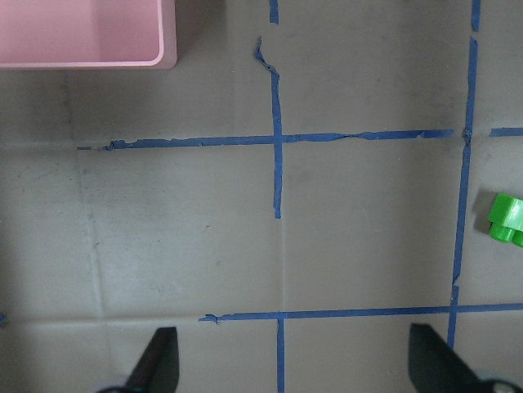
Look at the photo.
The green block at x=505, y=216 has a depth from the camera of 466 mm.
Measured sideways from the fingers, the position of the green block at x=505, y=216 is 285 mm to the right.
